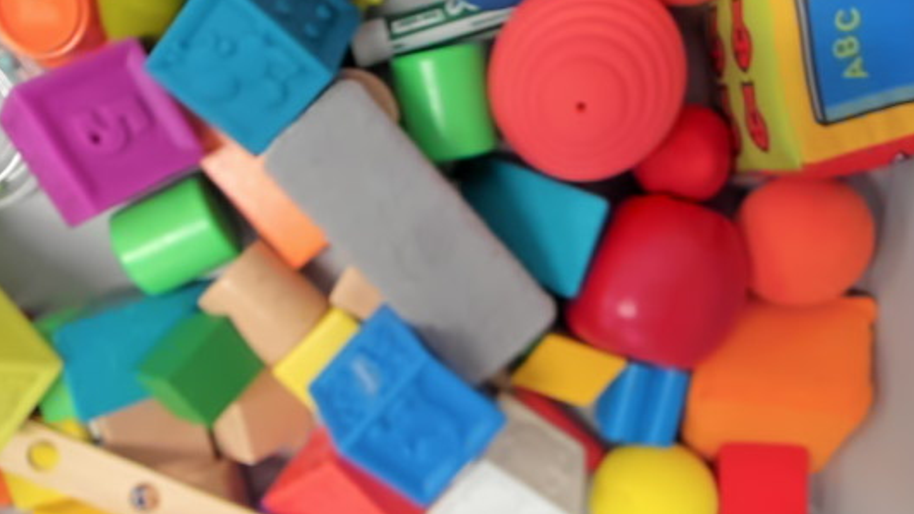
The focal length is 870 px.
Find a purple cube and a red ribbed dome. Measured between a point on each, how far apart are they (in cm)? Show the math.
Purple cube: pixel (100, 127), depth ~ 34.2 cm
Red ribbed dome: pixel (587, 76), depth ~ 32.3 cm
Offset across the image ~ 18.8 cm
Depth offset = 34.2 - 32.3 = 1.9 cm
Straight-line distance = sqrt(offset across the image**2 + depth offset**2) = sqrt(18.8**2 + 1.9**2) = 18.9 cm
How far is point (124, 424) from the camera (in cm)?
40.6
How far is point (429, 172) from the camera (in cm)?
33.8
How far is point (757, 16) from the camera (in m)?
0.332
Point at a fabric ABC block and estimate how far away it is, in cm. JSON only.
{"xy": [851, 47], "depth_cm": 32.6}
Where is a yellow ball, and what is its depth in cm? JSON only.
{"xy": [654, 506], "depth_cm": 40.4}
